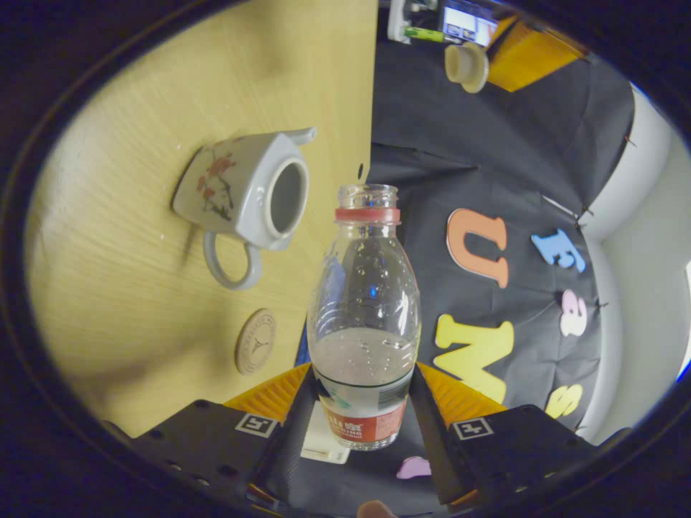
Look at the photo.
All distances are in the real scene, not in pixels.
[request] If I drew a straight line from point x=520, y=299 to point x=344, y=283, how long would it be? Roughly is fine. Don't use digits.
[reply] nine hundred thirty-five millimetres
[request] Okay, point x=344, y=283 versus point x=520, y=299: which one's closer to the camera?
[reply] point x=344, y=283
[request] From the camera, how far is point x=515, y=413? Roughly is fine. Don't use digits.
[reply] fifty-two millimetres
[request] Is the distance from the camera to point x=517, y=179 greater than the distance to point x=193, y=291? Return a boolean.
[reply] true
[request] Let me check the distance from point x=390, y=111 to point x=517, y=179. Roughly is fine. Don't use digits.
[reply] eight hundred thirty-three millimetres
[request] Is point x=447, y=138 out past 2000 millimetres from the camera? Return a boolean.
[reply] false
